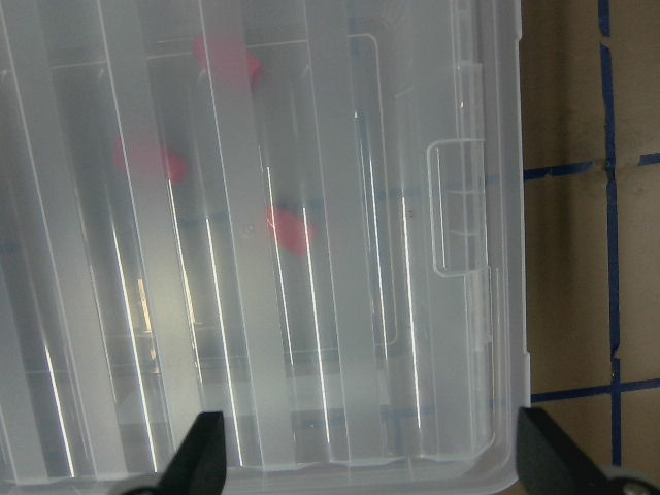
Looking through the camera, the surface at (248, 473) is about 33cm away.
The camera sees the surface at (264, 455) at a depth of 33cm.
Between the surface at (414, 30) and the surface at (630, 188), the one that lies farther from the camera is the surface at (630, 188).
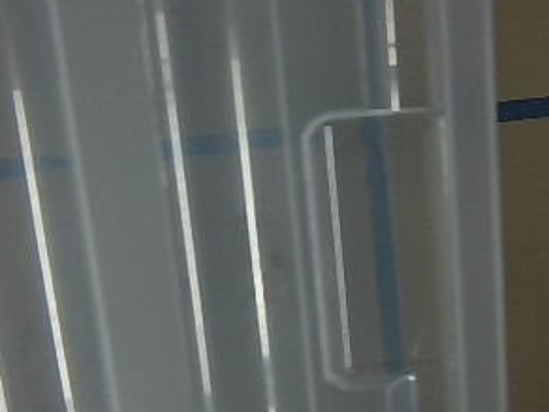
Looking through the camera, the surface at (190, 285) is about 46cm away.
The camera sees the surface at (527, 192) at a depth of 43cm.
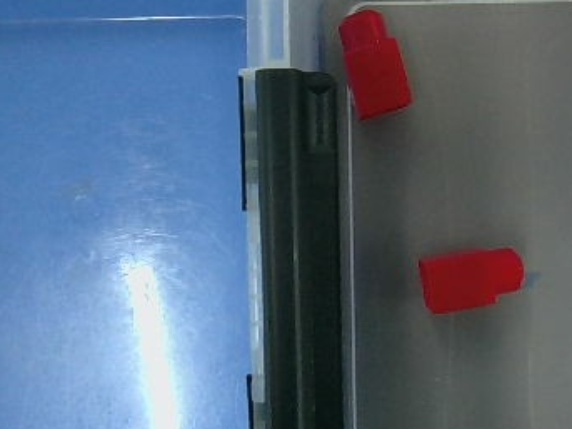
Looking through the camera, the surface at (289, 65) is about 30cm away.
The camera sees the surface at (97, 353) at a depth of 48cm.
